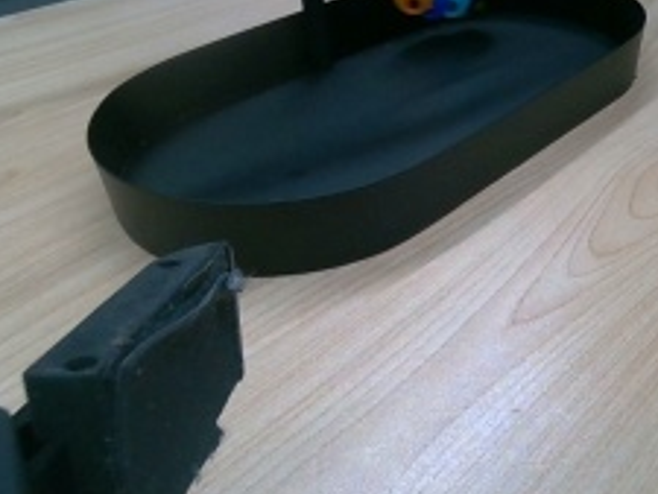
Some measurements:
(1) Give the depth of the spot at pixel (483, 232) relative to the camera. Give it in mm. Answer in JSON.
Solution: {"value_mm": 232}
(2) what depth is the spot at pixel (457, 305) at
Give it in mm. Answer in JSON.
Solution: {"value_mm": 204}
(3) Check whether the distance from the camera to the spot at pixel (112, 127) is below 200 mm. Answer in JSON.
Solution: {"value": false}
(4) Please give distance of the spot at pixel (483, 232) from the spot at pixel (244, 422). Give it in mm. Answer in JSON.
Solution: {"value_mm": 110}
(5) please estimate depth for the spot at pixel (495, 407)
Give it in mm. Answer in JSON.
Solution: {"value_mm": 171}
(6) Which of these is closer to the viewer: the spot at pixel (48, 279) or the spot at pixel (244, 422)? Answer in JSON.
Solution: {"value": "spot at pixel (244, 422)"}
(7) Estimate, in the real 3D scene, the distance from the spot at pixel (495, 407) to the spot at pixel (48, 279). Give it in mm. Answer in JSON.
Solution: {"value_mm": 164}
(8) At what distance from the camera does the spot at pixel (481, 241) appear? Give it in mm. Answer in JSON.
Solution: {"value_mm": 228}
